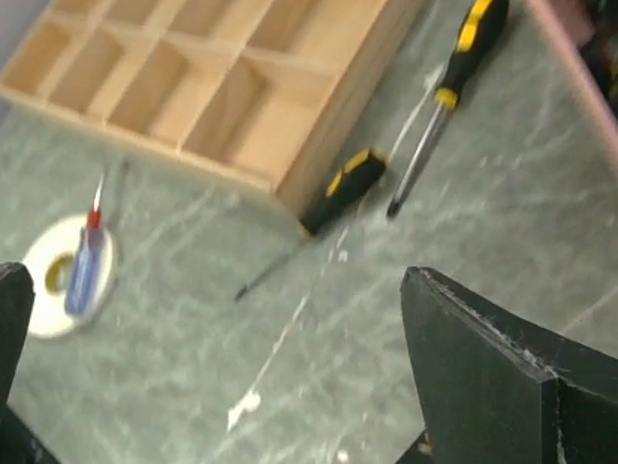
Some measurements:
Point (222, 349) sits 0.501 metres from the camera.
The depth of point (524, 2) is 0.525 metres.
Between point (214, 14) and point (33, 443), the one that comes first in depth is point (33, 443).
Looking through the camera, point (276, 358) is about 0.480 metres away.
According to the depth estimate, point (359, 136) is 0.534 metres from the camera.
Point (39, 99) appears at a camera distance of 0.720 metres.
